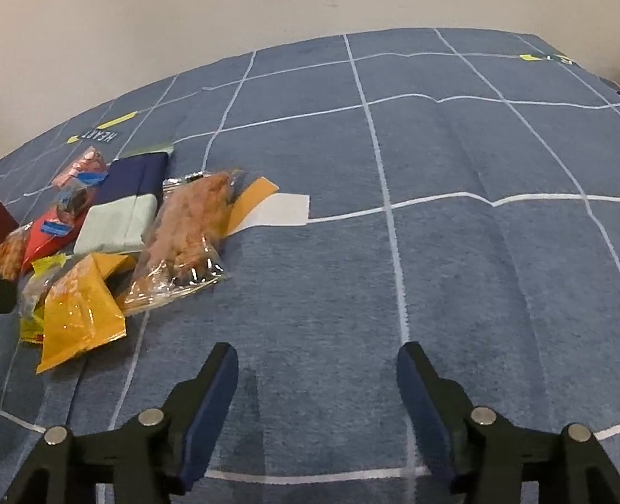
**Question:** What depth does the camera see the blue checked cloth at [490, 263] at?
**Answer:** approximately 13.9cm

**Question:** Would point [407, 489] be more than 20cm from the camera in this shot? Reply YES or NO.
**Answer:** NO

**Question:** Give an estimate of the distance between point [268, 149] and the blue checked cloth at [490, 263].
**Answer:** approximately 16.6cm

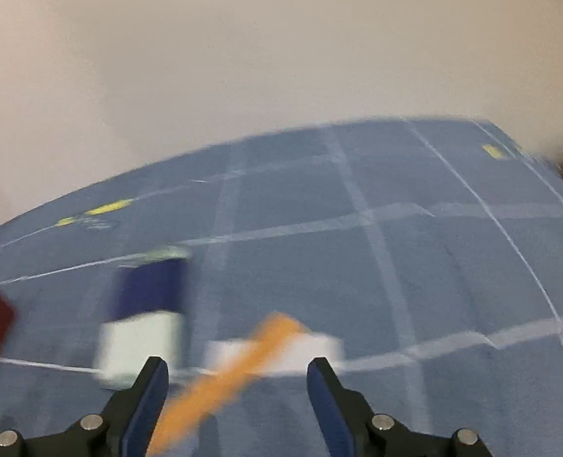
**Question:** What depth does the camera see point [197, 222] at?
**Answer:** approximately 28.9cm

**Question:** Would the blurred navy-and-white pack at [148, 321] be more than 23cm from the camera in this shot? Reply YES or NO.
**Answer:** NO

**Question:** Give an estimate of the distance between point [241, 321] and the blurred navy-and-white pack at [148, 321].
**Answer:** approximately 6.2cm

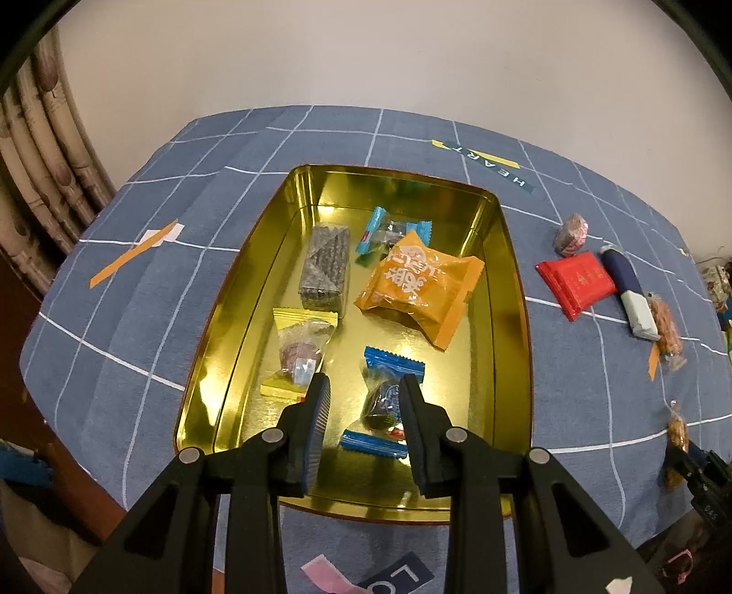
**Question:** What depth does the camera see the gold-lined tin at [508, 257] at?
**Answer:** approximately 17.3cm

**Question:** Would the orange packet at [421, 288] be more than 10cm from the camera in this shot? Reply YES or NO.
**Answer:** YES

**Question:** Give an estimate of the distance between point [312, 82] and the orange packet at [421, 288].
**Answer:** approximately 44.8cm

